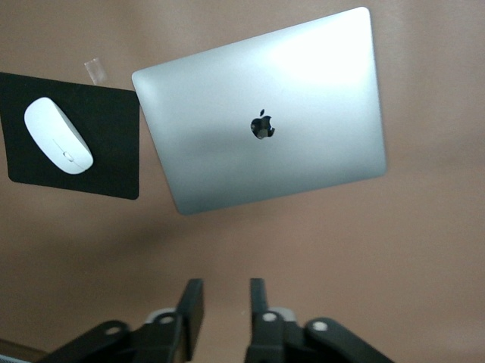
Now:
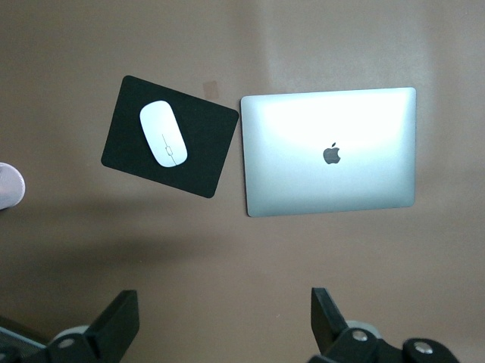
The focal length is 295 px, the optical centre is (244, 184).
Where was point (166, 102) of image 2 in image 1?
[48, 98]
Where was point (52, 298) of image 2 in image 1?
[18, 313]
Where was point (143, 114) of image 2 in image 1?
[27, 118]
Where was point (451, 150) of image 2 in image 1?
[435, 88]
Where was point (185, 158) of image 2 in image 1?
[91, 161]
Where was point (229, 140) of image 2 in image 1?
[137, 128]
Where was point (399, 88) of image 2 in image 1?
[345, 12]
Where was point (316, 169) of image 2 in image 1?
[246, 148]
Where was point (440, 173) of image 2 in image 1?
[422, 124]
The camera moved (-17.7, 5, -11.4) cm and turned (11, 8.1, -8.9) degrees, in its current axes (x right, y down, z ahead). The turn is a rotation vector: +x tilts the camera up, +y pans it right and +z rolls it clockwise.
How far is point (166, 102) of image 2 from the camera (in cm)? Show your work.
Match in image 1: (48, 98)
Lens distortion: small
Without the rotation = (48, 98) rotated by (-11, -8.1, 8.9) degrees = (6, 117)
Parallax in x = 6 - 166 = -160 px
Pixels from centre = 6 - 244 = -238 px
Depth = (focal length * move right - pixels from centre * move ahead) / parallax = (295 * (-17.7) - (-238) * (-11.4)) / (-160) = (-5221.5 - 2713.2) / (-160) = -7934.7 / (-160) = 49.6 cm
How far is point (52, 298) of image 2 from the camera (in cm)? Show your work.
Match in image 1: (18, 313)
Lens distortion: small
Without the rotation = (18, 313) rotated by (-11, -8.1, 8.9) degrees = (-117, 362)
Parallax in x = -117 - 52 = -169 px
Pixels from centre = -117 - 244 = -361 px
Depth = (focal length * move right - pixels from centre * move ahead) / parallax = (295 * (-17.7) - (-361) * (-11.4)) / (-169) = (-5221.5 - 4115.4) / (-169) = -9336.9 / (-169) = 55.2 cm
